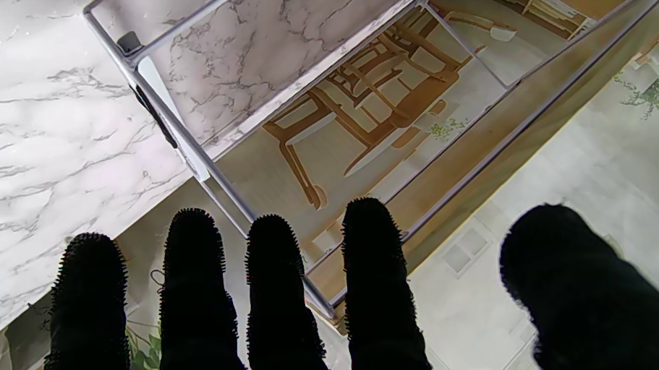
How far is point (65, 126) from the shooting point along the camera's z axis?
0.225 metres

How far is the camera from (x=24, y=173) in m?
0.231

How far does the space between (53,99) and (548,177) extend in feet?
2.615

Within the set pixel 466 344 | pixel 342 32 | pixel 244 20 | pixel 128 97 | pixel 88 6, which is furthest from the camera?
pixel 466 344

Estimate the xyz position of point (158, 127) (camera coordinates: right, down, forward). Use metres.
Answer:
(-0.141, -0.047, 0.313)

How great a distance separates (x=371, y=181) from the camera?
0.781m

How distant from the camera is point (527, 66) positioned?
0.854 metres

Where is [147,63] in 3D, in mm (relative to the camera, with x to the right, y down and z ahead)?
(-96, -64, 200)

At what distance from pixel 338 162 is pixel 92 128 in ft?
1.867

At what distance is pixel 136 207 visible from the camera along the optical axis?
1.394 ft

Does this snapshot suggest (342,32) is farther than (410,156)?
No

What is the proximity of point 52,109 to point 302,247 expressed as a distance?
536 millimetres

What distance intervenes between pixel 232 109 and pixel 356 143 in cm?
43.3

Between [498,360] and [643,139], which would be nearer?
[498,360]

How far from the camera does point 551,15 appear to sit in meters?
0.923

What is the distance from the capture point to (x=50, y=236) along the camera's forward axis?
0.323 metres

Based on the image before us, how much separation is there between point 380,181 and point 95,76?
61.7cm

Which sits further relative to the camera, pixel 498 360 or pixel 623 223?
pixel 623 223

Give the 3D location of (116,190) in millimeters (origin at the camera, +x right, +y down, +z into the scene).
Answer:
(-198, 5, 350)

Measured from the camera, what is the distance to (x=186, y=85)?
0.291m

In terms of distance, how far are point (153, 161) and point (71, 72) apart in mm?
174

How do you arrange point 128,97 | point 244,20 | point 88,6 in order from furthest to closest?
point 244,20, point 128,97, point 88,6

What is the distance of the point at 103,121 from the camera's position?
24.9cm
